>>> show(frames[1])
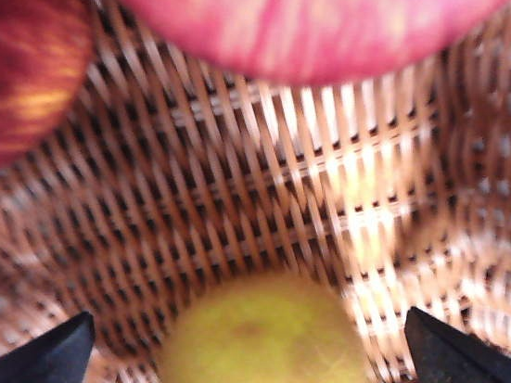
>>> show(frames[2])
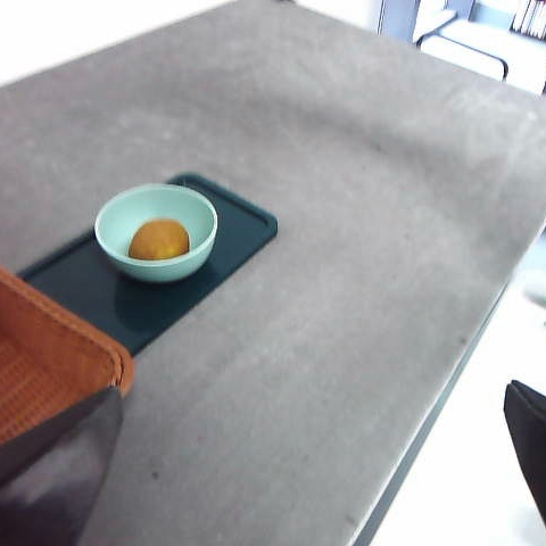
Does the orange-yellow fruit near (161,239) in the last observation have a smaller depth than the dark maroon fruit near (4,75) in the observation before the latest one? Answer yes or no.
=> No
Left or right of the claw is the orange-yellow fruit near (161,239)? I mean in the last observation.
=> left
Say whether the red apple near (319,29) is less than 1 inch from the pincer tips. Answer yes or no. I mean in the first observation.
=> No
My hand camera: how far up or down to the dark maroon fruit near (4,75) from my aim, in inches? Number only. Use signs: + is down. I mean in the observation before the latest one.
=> -2.7
